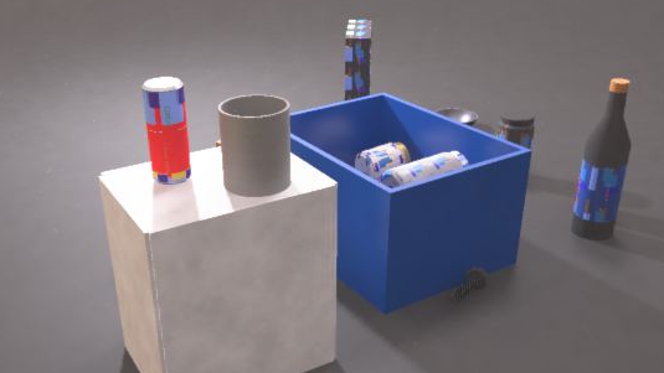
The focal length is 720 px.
> Checking: how far is the mug at (256, 145) from my camera right now?
Roughly 88.2 centimeters.
> Looking at this photo, what's the depth of the bolt at (472, 283)?
Roughly 122.1 centimeters.
> Distance from camera: which is greater, the can at (166, 130) or the jar at (381, 159)?
the jar
> Camera-to-pixel (576, 93) range?
Its depth is about 224.9 centimeters.
> how far pixel (380, 302) from the can at (166, 130)
Roughly 47.7 centimeters in a straight line.
